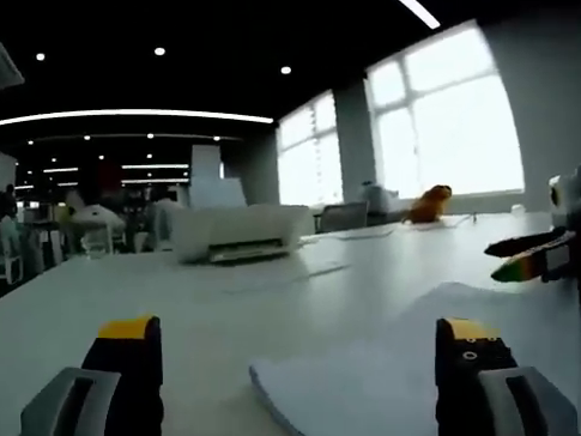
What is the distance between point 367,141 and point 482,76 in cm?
167.7

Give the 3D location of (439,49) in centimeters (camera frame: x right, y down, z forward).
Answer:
(163.0, -181.2, 195.1)

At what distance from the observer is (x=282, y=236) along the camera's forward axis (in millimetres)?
826

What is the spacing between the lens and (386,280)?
0.400 metres

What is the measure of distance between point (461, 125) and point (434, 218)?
1.286m

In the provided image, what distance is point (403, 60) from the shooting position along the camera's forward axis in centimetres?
237.3

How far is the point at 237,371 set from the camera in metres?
0.175

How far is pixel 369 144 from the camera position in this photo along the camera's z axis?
2.950 meters

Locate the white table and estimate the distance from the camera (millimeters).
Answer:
(127,289), 384 millimeters

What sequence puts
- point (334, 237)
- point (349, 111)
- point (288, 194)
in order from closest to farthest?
point (334, 237)
point (349, 111)
point (288, 194)

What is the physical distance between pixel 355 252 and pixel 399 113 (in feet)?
8.273

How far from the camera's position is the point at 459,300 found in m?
0.259

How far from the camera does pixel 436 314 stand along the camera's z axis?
238mm

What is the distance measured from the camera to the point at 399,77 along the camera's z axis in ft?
8.117

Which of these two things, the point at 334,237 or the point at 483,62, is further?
the point at 483,62

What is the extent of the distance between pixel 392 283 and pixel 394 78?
117.91 inches

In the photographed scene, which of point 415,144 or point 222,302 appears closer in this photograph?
point 222,302

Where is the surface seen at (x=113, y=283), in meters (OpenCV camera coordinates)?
(-0.360, 0.138, 0.411)

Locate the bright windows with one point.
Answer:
(448,113)
